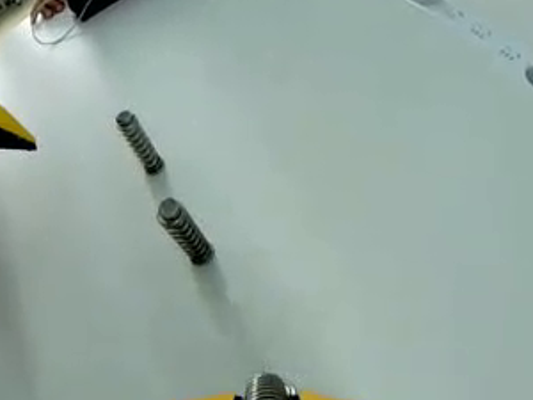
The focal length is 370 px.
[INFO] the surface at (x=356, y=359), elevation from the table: 0.0 inches
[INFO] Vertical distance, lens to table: 8.1 inches
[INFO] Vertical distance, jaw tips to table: 2.6 inches
